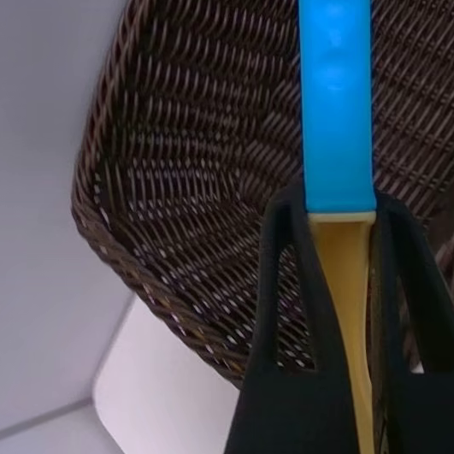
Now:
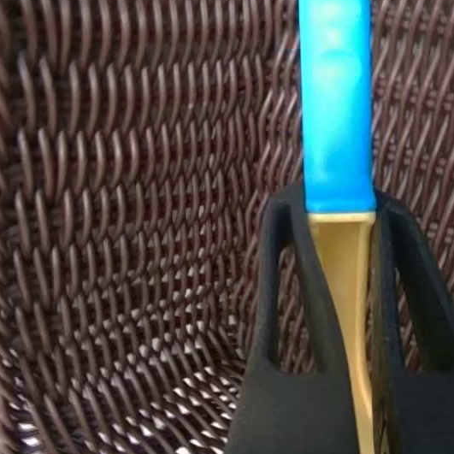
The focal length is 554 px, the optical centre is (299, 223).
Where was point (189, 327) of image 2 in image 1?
[211, 163]
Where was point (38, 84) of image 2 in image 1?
out of view
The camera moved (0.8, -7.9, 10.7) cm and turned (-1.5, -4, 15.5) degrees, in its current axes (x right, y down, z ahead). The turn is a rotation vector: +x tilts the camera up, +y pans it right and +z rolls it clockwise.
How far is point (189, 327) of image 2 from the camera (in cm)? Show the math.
In image 1: (211, 163)
Lens distortion: small
Corrected for the turn = (211, 163) rotated by (1.5, 4, -15.5) degrees = (235, 169)
Parallax in y = 169 - 327 = -158 px
Pixels from centre = 169 - 223 = -54 px
Depth = (focal length × move down - pixels from centre × move ahead) / parallax = (554 × (-7.9) - (-54) × 10.7) / (-158) = (-4376.6 - (-577.8)) / (-158) = -3798.8 / (-158) = 24.0 cm
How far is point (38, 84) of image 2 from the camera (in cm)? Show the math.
In image 1: out of view, so can't triangulate
Depth by eye ≈ 15.5 cm
